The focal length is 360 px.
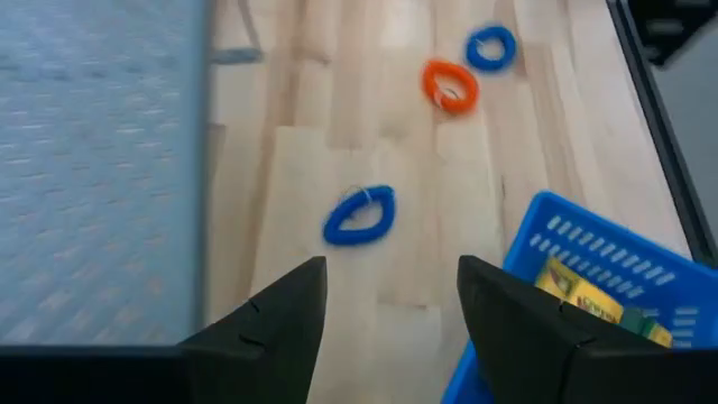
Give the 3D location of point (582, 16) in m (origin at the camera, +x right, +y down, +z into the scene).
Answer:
(0.223, -0.191, 0.364)

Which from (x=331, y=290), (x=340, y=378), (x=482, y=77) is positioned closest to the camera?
(x=340, y=378)

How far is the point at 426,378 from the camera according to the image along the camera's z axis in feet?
0.751

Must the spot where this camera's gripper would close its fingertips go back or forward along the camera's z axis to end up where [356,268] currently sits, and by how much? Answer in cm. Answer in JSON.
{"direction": "forward", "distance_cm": 14.8}

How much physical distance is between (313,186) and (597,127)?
0.246 m

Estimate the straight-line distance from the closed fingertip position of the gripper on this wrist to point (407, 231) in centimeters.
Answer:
16.1

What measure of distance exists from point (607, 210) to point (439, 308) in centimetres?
15.4

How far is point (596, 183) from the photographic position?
28.6 cm

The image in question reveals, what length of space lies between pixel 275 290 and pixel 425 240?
197 millimetres

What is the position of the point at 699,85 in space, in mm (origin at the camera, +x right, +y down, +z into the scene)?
(310, -109, 330)

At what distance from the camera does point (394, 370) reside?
0.231 metres

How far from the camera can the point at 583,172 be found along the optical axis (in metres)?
0.290

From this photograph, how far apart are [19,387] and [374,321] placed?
0.220 m

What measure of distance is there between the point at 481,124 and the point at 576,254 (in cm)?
13.0

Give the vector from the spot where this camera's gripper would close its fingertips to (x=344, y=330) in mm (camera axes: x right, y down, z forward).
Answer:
(-21, 64, 131)

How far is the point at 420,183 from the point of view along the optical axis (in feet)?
0.934

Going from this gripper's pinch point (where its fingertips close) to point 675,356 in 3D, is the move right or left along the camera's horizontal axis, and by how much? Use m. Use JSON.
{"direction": "right", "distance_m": 0.026}

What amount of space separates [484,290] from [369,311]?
0.545ft

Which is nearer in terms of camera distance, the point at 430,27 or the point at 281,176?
the point at 281,176

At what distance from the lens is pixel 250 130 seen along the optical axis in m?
0.303

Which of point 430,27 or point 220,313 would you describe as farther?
point 430,27

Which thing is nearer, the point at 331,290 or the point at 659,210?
the point at 331,290

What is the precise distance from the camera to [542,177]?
28.8 centimetres

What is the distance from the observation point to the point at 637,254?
0.696ft

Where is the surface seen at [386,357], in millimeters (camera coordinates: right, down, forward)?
(16, 98, 234)

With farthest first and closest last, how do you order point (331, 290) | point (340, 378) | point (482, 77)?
point (482, 77)
point (331, 290)
point (340, 378)

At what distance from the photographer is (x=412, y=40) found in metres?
0.346
